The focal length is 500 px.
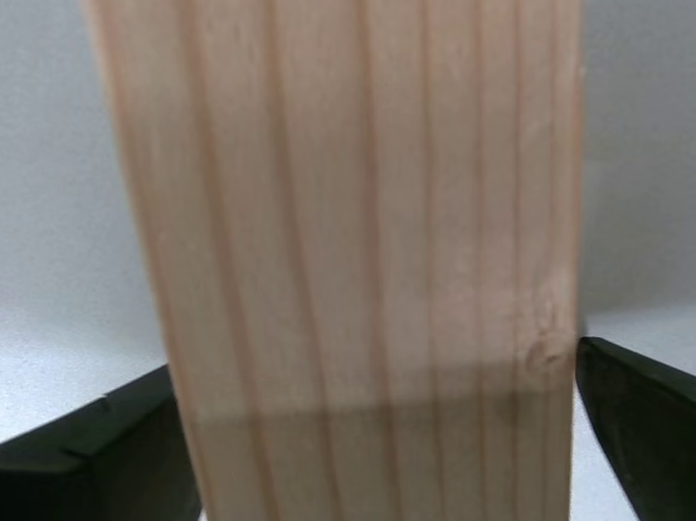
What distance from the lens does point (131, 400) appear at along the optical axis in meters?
0.07

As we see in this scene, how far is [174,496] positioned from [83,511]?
0.86 inches

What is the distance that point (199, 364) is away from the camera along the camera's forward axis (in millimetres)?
62

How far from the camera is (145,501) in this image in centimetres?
7.0

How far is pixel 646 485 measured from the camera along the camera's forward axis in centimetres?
8.0

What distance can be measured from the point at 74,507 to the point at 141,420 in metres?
0.01

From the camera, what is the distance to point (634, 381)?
0.08 m

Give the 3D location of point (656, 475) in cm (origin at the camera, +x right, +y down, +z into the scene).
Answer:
(5.1, 3.5, 7.8)

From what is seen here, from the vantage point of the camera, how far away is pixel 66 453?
5.8cm

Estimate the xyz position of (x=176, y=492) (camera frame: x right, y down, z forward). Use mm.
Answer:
(-28, 37, 79)

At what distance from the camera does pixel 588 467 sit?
0.386ft

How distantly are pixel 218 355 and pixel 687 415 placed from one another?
68 mm

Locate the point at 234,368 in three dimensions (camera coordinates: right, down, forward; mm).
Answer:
(-14, 14, 63)

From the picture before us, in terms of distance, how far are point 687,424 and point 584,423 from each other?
47 millimetres

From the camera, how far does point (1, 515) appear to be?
0.153ft

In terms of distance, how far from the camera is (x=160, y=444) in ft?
0.24

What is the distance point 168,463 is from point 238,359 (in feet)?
0.09
